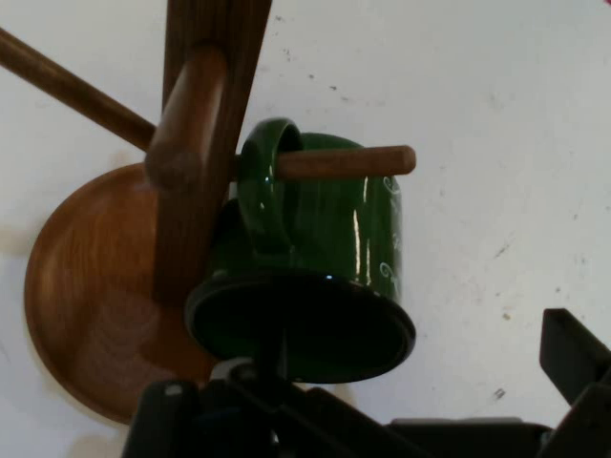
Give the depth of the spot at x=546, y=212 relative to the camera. about 0.418m
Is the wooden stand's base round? Yes, it's round.
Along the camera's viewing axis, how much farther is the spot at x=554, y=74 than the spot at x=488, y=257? about 0.099m
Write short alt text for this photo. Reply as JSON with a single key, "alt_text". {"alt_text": "A green mug hanging by its handle from a peg on a wooden mug tree, with a black gripper at the bottom of the view."}
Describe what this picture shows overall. A wooden rack with several pegs stands on a white, speckled surface, and a glossy green mug with a dark rim hangs from one of the pegs. The mug's open end faces down and toward the camera. Dark gripper parts show along the bottom and right edges.
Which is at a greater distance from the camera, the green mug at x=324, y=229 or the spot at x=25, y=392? the spot at x=25, y=392
